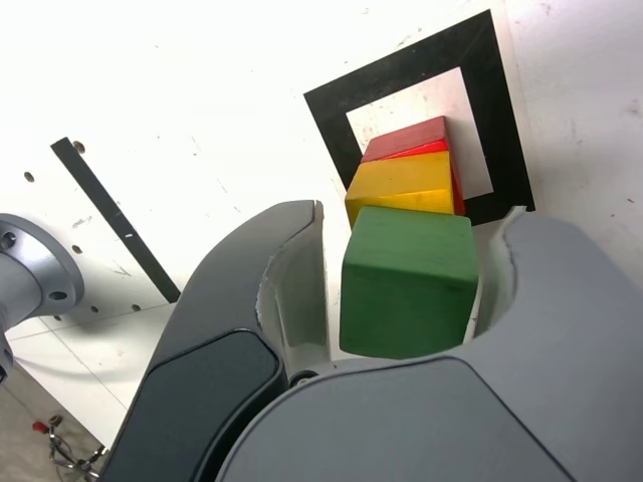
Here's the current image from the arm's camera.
> What's the as-the-crow-flies distance from pixel (251, 25) to pixel (36, 164)? In cm, please. A rough figure will do.
20
> Any idea how far pixel (122, 45) is from pixel (124, 274)? In cm, please. A rough figure will do.
18
> Along the viewing direction, how far away is pixel (124, 274)? In cm, please. A rough figure will do.
33
> distance camera pixel (455, 122)
In cm, please. A rough figure will do.
20
> Out of pixel (36, 164) and pixel (122, 45), which is closer in?
pixel (122, 45)
> Based on this photo, what's the distance between pixel (455, 122) and pixel (483, 141)? In cm, please. A rough figure will do.
2
